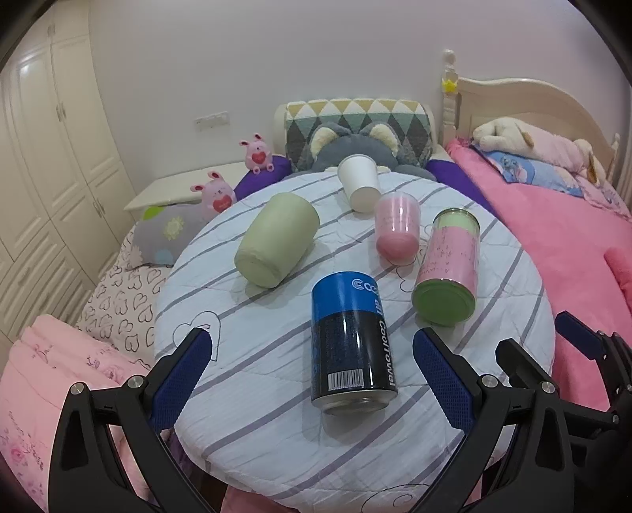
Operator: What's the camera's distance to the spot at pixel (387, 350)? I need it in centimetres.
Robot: Maybe 16.3 centimetres.
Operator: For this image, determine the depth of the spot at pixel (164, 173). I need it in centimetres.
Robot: I'd estimate 142.2 centimetres.
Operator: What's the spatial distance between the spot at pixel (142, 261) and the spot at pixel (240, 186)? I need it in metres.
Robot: I'd say 0.667 metres.
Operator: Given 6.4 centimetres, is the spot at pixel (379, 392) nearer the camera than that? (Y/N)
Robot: N
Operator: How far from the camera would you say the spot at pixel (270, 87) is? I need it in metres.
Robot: Roughly 0.982 metres from the viewpoint.
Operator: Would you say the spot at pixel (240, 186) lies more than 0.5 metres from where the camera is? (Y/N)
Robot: Y
